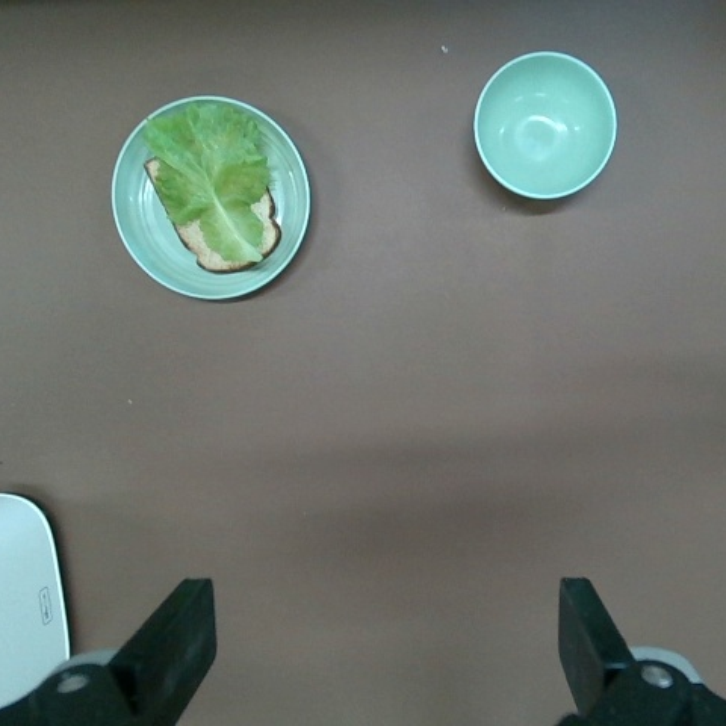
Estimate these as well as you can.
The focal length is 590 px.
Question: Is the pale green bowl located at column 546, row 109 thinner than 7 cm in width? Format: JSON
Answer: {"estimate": false}

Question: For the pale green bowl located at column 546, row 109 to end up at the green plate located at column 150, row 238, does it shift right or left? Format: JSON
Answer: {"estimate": "left"}

